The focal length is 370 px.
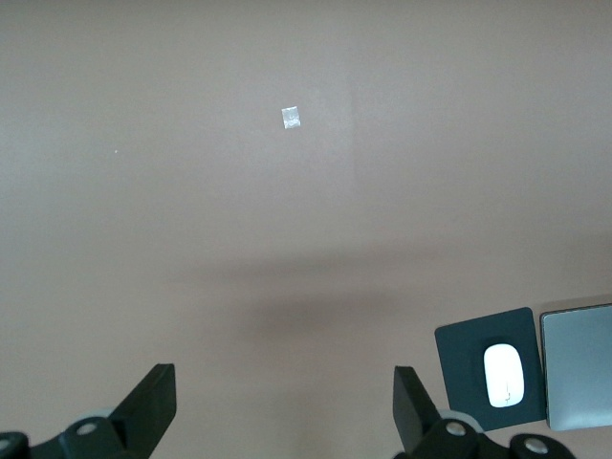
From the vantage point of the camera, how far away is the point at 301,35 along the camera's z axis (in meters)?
0.545

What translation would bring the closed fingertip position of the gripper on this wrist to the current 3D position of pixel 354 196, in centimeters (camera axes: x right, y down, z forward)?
(8.1, -12.0, 41.8)

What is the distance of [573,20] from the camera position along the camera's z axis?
53.3 centimetres

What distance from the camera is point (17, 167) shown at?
58.7 cm

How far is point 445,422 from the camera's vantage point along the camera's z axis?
108mm

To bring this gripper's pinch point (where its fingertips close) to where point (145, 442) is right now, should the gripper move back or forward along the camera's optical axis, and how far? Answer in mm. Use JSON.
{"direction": "back", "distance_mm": 40}

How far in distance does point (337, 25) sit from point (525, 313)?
1.775 ft

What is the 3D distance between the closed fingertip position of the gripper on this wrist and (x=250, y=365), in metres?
0.501

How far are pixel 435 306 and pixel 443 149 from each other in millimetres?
251

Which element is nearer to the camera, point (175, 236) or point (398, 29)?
point (398, 29)

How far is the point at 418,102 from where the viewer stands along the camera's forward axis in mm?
557

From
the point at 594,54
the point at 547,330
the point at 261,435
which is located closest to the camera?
the point at 594,54

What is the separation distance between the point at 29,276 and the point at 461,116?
745 millimetres

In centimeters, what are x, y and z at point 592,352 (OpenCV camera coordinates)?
(46.6, 19.5, 60.5)

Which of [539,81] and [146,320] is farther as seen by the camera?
[146,320]

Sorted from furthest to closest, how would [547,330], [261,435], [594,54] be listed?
[261,435], [547,330], [594,54]

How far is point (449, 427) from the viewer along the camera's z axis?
4.11 inches

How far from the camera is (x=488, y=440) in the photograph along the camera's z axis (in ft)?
0.349

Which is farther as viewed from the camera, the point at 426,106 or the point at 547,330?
the point at 547,330

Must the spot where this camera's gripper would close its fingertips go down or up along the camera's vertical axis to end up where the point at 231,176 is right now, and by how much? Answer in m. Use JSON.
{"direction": "up", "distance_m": 0.152}

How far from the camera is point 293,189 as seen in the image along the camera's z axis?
0.583 meters

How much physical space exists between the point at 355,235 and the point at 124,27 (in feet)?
1.543

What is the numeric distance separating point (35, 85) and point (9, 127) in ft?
0.263

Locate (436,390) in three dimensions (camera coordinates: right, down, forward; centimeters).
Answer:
(21.7, 26.7, 62.8)

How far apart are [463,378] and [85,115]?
0.745 metres

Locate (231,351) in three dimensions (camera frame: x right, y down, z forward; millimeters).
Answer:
(-131, 199, 626)

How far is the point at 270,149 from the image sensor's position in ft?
1.884
